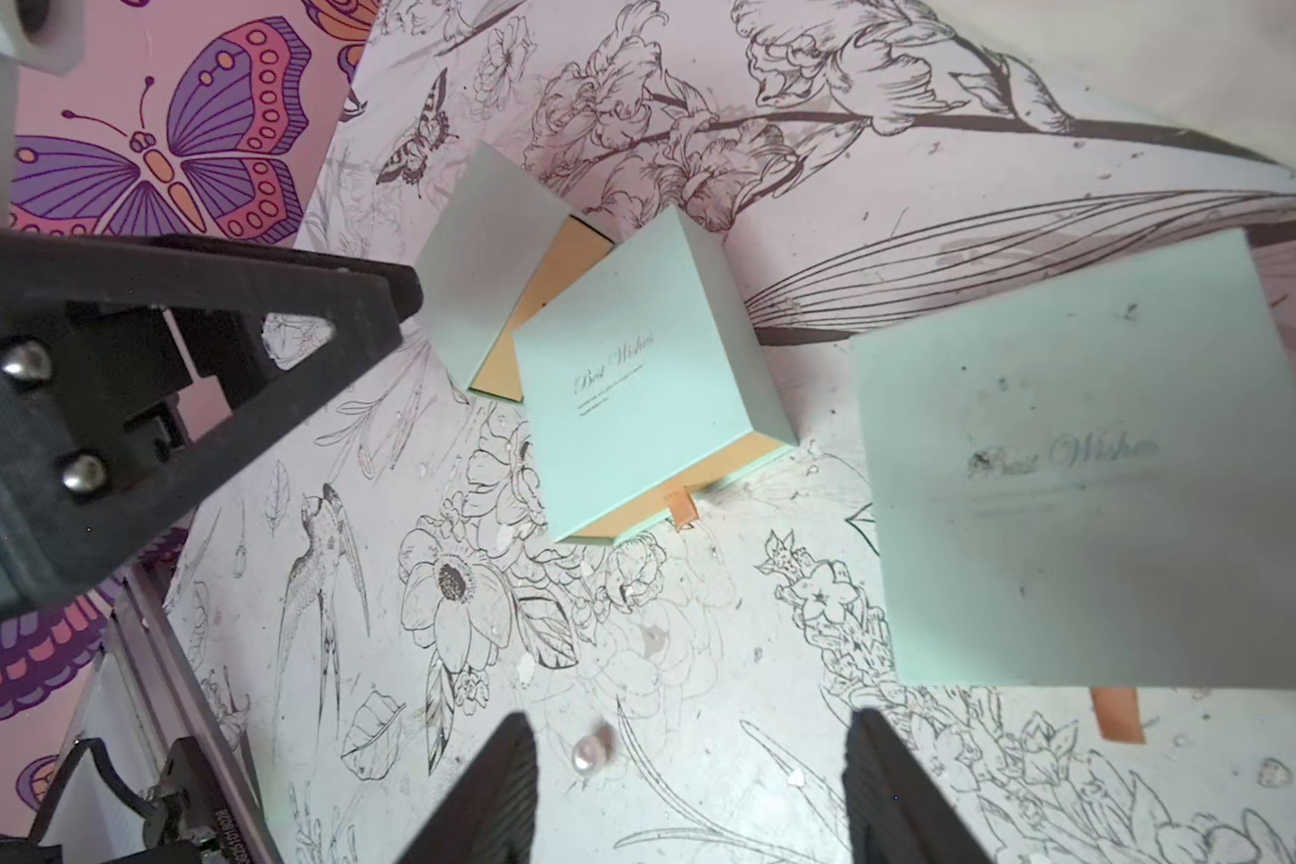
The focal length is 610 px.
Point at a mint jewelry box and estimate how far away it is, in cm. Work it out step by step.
Pixel: (652, 405)
Endpoints: (590, 270), (687, 522)
Span in pixels = √((687 − 590)² + (522 − 270)²) = 270 px
Real span ≈ 10.1 cm
Depth = focal length × real span / span in pixels = 610 × 10.1 / 270 = 22.8 cm
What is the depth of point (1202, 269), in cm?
13.9
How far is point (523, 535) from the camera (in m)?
0.293
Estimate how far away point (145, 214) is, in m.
0.500
